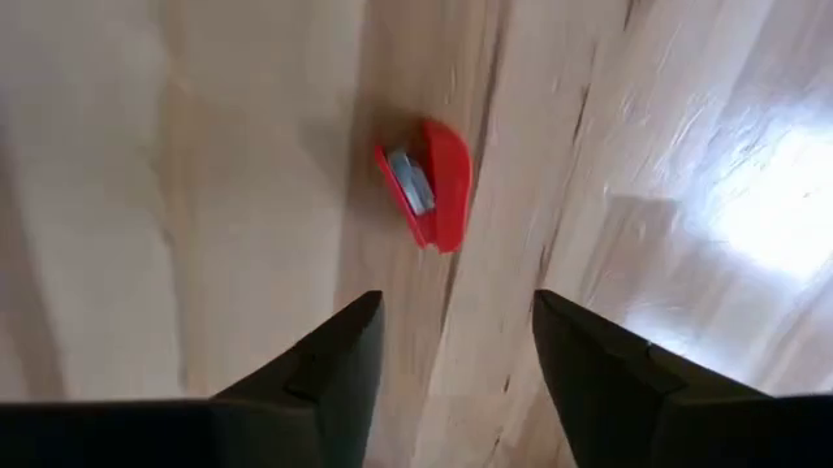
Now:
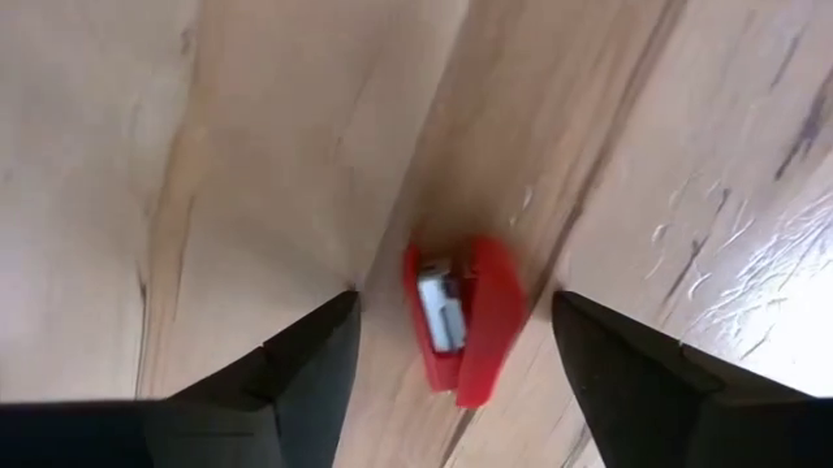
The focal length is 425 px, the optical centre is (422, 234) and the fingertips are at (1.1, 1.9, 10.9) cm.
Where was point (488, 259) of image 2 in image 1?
[436, 133]
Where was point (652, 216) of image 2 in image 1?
[549, 73]
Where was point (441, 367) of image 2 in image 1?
[423, 226]
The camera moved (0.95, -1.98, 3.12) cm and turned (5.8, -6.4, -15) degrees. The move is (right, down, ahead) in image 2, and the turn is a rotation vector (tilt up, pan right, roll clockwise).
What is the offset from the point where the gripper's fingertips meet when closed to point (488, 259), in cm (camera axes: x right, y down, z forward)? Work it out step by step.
Match in image 1: (436, 133)
Lens distortion: small
With the camera's turn undone = (436, 133) rotated by (-5.8, 6.4, 15) degrees = (503, 189)
Shift in y = 189 - 259 = -70 px
Pixels from centre = 189 - 234 = -45 px
Depth = (focal length * move down - pixels from centre * move ahead) / shift = (425 * (-1.98) - (-45) * 3.12) / (-70) = (-841.5 - (-140.4)) / (-70) = -701.1 / (-70) = 10.0 cm
Right of the camera = (x - centre x) * depth / focal length = (488 - 422) * 10.0 / 425 = 1.6 cm
Down from the camera = (y - centre y) * depth / focal length = (259 - 234) * 10.0 / 425 = 0.6 cm
From the fingertips = (right, down, depth) - fingertips = (1.6, 0.6, 10.0) - (1.1, 1.9, 10.9) = (0.5, -1.3, -0.9) cm
Between the fingers? maybe
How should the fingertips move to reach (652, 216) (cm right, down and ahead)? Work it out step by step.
Match in image 1: (549, 73)
Lens distortion: small
With the camera's turn undone = (549, 73) rotated by (-5.8, 6.4, 15) degrees = (631, 159)
Shift in y = 159 - 216 = -57 px
Pixels from centre = 159 - 234 = -75 px
Depth = (focal length * move down - pixels from centre * move ahead) / shift = (425 * (-1.98) - (-75) * 3.12) / (-57) = (-841.5 - (-234)) / (-57) = -607.5 / (-57) = 10.7 cm
Right of the camera = (x - centre x) * depth / focal length = (652 - 422) * 10.7 / 425 = 5.8 cm
Down from the camera = (y - centre y) * depth / focal length = (216 - 234) * 10.7 / 425 = -0.5 cm
From the fingertips = (right, down, depth) - fingertips = (5.8, -0.5, 10.7) - (1.1, 1.9, 10.9) = (4.7, -2.4, -0.2) cm
Between the fingers? no
